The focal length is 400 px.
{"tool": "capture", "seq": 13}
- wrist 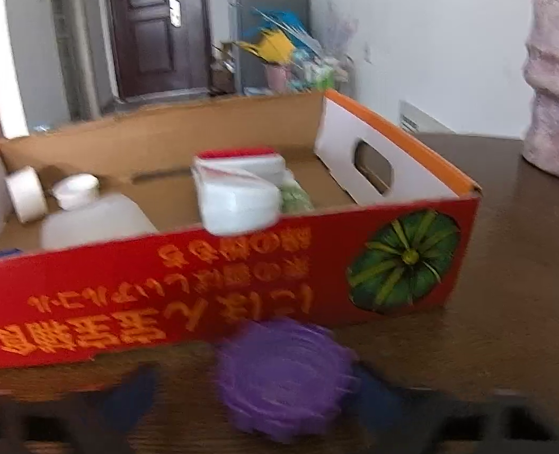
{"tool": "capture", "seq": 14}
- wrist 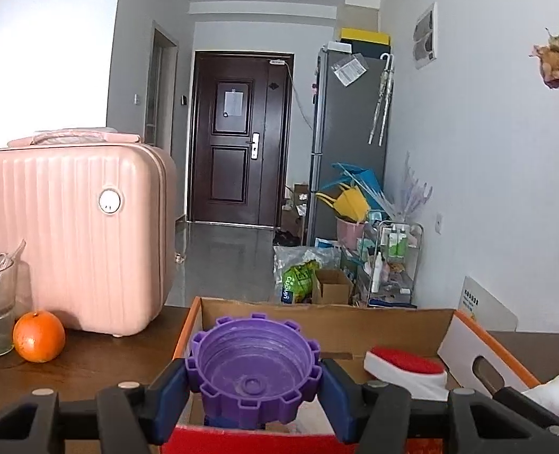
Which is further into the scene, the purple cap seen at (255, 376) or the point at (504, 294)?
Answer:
the point at (504, 294)
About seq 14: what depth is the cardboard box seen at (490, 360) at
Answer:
36.8 centimeters
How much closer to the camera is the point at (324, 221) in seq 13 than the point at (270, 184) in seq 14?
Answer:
456.7 centimeters
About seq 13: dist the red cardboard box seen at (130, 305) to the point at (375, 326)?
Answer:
11.9 centimeters
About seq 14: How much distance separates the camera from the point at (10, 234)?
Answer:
40.8 centimeters
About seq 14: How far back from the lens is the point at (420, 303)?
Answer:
190.7 centimeters
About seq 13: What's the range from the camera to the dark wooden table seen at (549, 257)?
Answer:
24.6 centimeters
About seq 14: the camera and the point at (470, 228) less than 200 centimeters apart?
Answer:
yes
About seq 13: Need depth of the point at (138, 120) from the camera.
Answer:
32.9 centimeters
